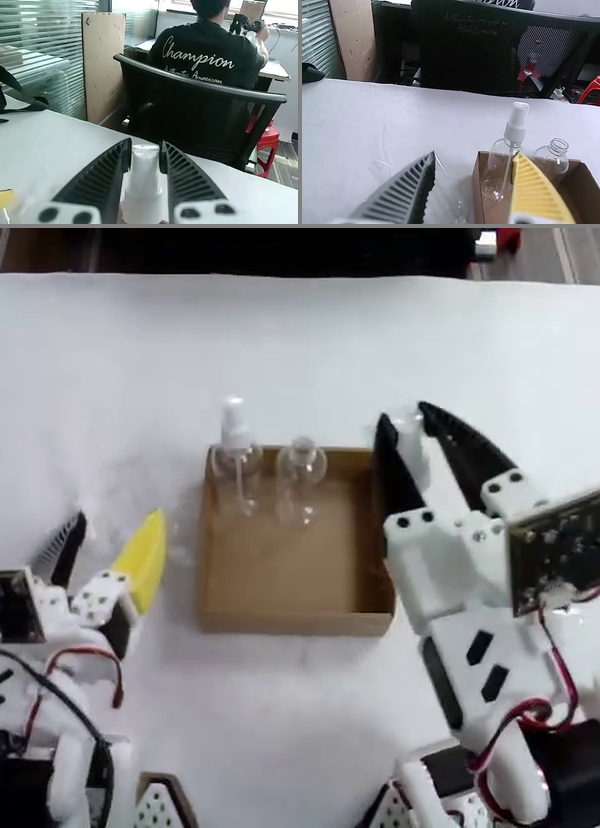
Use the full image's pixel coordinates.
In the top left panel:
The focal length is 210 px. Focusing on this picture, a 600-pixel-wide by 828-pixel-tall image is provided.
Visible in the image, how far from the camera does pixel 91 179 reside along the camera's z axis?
9.4 cm

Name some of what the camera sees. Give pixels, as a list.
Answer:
- black mesh chair (205,120)

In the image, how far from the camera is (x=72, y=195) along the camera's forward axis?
84mm
